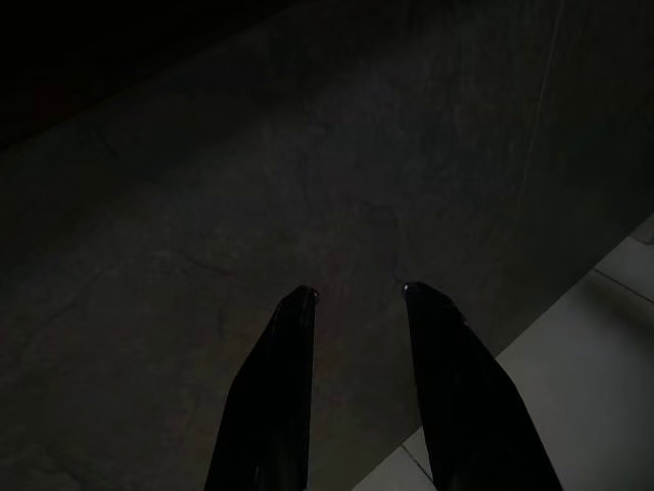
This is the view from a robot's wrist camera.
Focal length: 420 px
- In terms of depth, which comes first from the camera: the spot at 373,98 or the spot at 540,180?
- The spot at 373,98.
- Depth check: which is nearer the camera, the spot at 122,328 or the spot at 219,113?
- The spot at 219,113.
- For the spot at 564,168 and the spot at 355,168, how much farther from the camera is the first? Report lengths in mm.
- 196mm.
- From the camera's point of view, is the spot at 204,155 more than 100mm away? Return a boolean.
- True
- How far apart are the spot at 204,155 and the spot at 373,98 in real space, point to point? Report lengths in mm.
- 99mm.
